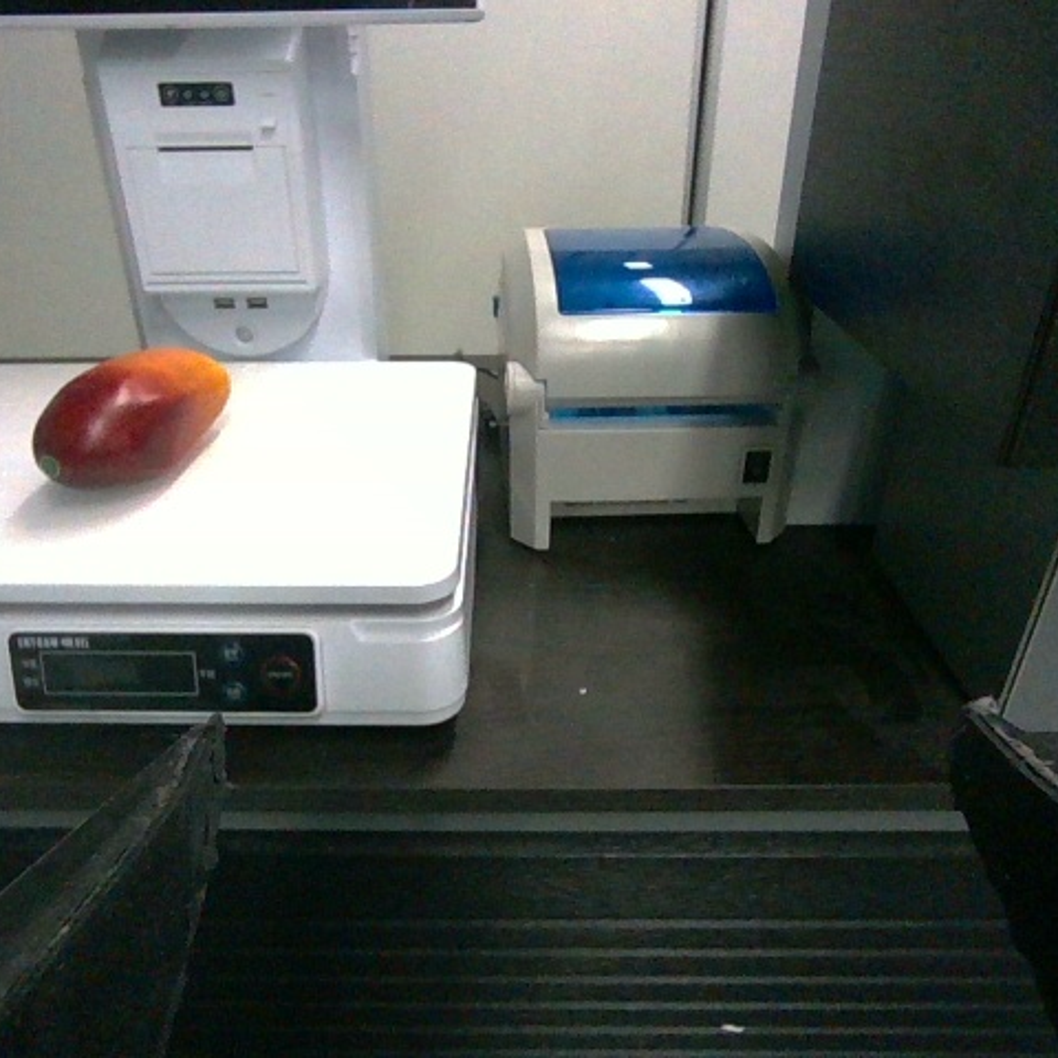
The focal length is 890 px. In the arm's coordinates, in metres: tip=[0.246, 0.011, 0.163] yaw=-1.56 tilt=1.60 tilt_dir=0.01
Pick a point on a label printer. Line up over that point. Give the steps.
Label printer: pixel (653, 382)
Spot straight below the gripper: below the image
Gap right in the image ≈ 0.075 m
Gap up in the image ≈ 0.413 m
Image right, in the arm's axes = (cos(yaw), sin(yaw)) = (cos(-1.56), sin(-1.56)) = (0.011, -1.000)
Image up, in the arm's axes = (-sin(yaw), cos(yaw)) = (1.000, 0.011)
Move = gap right · image right + gap up · image up = 0.075 · (0.011, -1.000) + 0.413 · (1.000, 0.011) = (0.414, -0.070) m
New position = tip + move = (0.246, 0.011) + (0.414, -0.070) = (0.660, -0.059) m
Length of the move = √(0.414² + (-0.070)²) = 0.420 m
Lined up already (within 0.02 m)? 0.420 ≥ 0.02, so no
